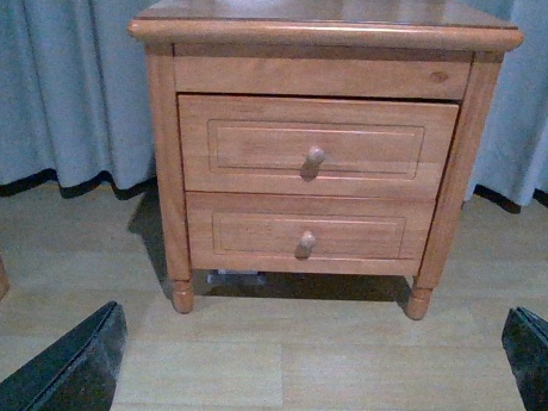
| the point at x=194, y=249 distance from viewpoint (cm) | 73.1 |
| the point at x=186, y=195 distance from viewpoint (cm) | 68.1 |
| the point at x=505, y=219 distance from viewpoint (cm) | 112.5 |
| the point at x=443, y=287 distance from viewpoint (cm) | 89.9 |
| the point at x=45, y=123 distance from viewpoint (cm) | 104.5 |
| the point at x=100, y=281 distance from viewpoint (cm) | 88.7 |
